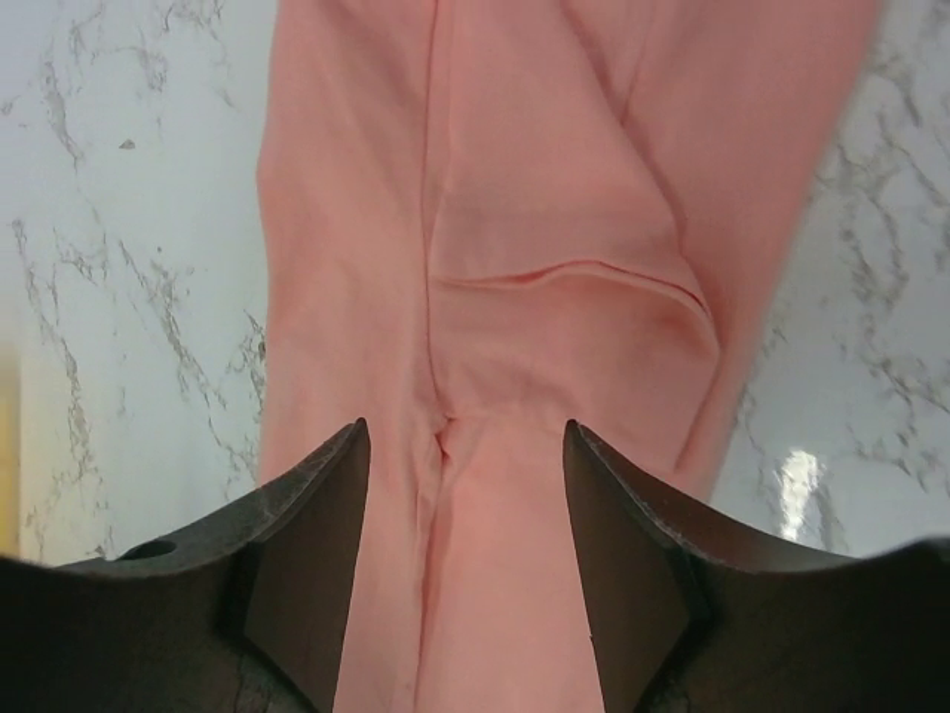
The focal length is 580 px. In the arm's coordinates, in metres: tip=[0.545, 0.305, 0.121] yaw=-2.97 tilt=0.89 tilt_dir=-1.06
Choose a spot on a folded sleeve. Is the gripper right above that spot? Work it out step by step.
Folded sleeve: pixel (564, 327)
Going straight down, the gripper lands at: (557, 397)
Error right in the image ~ 0.004 m
Error up in the image ~ 0.029 m
Image right, in the arm's axes = (cos(yaw), sin(yaw)) = (cos(-2.97), sin(-2.97)) = (-0.985, -0.171)
Image up, in the arm's axes = (-sin(yaw), cos(yaw)) = (0.171, -0.985)
Move = error right * image right + error up * image up = 0.004 * (-0.985, -0.171) + 0.029 * (0.171, -0.985) = (0.001, -0.029) m
Goal = tip + move = (0.545, 0.305) + (0.001, -0.029) = (0.546, 0.276) m
Length of the move = sqrt(0.001**2 + (-0.029)**2) = 0.029 m
Lined up (within 0.02 m)? 0.029 >= 0.02, so no
